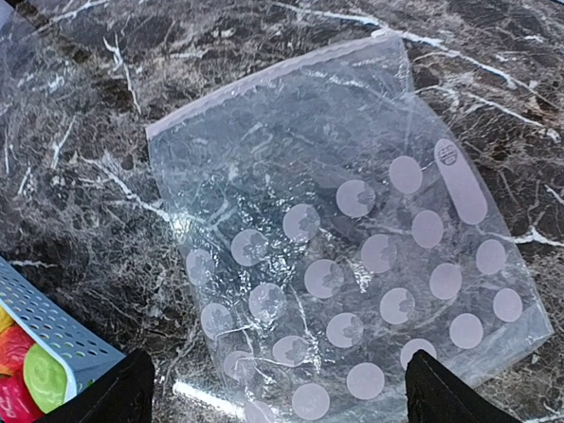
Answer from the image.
Input: How far does the surface at (208, 385) sit from the surface at (39, 406) (cm)? Just the number.
Output: 15.0
Input: How far does the surface at (105, 341) sit from the surface at (308, 285) (cm)? Just the number.
Output: 20.1
Input: How far does the surface at (157, 31) sit from the surface at (201, 419) (cm)? Just the number.
Output: 41.5
Input: I wonder if the surface at (157, 31) is further away from the camera than the surface at (105, 341).
Output: yes
